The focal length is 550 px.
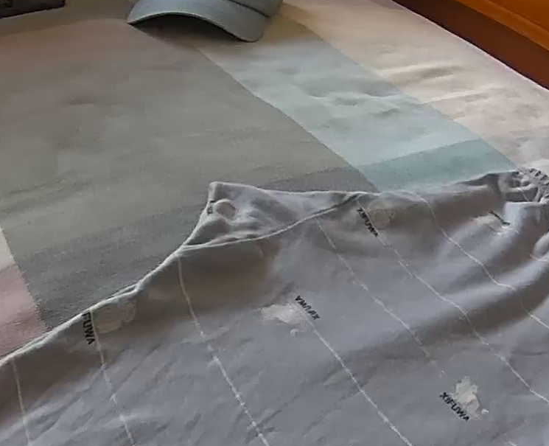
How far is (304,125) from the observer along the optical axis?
442 mm

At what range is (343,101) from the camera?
1.632ft

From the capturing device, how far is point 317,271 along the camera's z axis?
298mm

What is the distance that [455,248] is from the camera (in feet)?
1.116

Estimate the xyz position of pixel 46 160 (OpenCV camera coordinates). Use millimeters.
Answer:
(-151, -47, 348)

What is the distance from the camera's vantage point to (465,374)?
0.860ft

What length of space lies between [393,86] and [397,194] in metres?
0.232

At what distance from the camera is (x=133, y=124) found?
0.398m

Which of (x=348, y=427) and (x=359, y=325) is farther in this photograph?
(x=359, y=325)

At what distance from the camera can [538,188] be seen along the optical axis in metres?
0.396

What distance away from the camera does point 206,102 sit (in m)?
0.445

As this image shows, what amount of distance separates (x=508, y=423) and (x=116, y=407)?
0.611 ft

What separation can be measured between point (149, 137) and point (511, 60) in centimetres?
61.8

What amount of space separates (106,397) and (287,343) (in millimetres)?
88

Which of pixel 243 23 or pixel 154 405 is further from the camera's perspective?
pixel 243 23

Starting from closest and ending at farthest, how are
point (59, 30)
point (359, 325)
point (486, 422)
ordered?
point (486, 422) → point (359, 325) → point (59, 30)

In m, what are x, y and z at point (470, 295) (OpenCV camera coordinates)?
(0.116, 0.039, 0.310)

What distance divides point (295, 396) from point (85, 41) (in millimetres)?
442

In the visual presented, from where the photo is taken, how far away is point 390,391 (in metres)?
0.244

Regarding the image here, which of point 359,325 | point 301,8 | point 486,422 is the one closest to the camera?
point 486,422

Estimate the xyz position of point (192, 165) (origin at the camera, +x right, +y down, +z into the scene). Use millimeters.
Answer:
(-54, -39, 365)

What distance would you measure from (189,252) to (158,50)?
0.320 m

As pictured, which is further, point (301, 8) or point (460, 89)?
point (301, 8)
